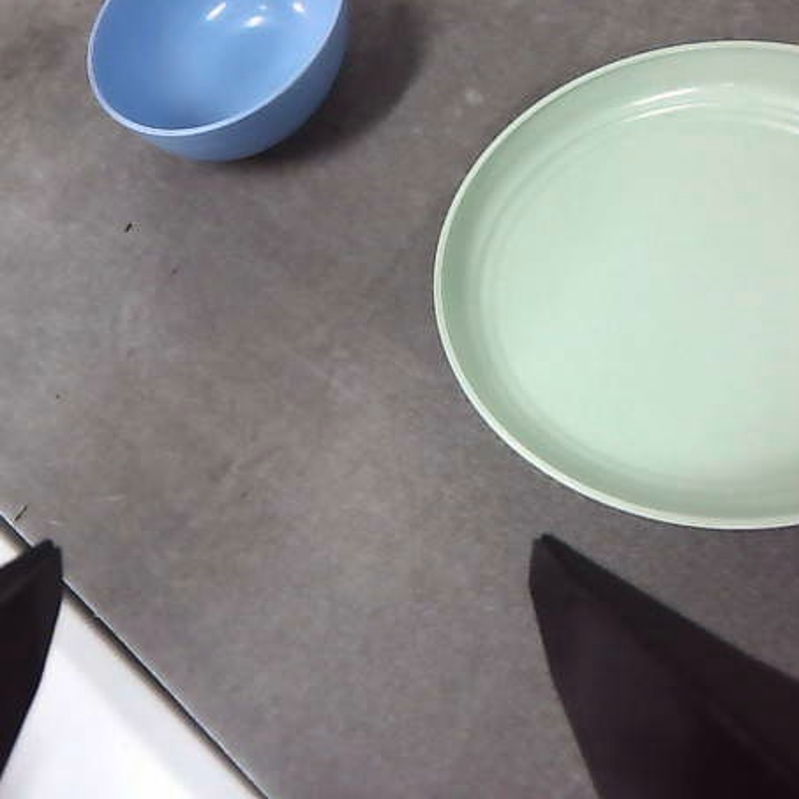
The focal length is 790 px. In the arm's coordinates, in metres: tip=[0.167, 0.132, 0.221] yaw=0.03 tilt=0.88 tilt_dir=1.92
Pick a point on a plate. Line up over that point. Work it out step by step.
Plate: at (655, 279)
Going straight down, the gripper lands at: (488, 680)
Gap right in the picture: about 0.082 m
Gap up in the picture: about 0.150 m
Picture right, in the arm's axes = (cos(yaw), sin(yaw)) = (cos(0.03), sin(0.03)) = (1.000, 0.030)
Picture up, in the arm's axes = (-sin(yaw), cos(yaw)) = (-0.030, 1.000)
Move = gap right * picture right + gap up * picture up = 0.082 * (1.000, 0.030) + 0.150 * (-0.030, 1.000) = (0.077, 0.152) m
Target = tip + move = (0.167, 0.132) + (0.077, 0.152) = (0.244, 0.284) m
Distance to move = sqrt(0.077^2 + 0.152^2) = 0.170 m
Lined up before the move (within 0.02 m)? 0.170 >= 0.02, so no
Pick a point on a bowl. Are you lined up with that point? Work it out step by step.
Bowl: at (219, 43)
Going straight down, the gripper lands at: (488, 680)
Gap right in the picture: about -0.115 m
Gap up in the picture: about 0.338 m
Picture right, in the arm's axes = (cos(yaw), sin(yaw)) = (cos(0.03), sin(0.03)) = (1.000, 0.030)
Picture up, in the arm's axes = (-sin(yaw), cos(yaw)) = (-0.030, 1.000)
Move = gap right * picture right + gap up * picture up = -0.115 * (1.000, 0.030) + 0.338 * (-0.030, 1.000) = (-0.125, 0.335) m
Target = tip + move = (0.167, 0.132) + (-0.125, 0.335) = (0.042, 0.467) m
Distance to move = sqrt((-0.125)^2 + 0.335^2) = 0.358 m
Lined up (within 0.02 m)? 0.358 >= 0.02, so no
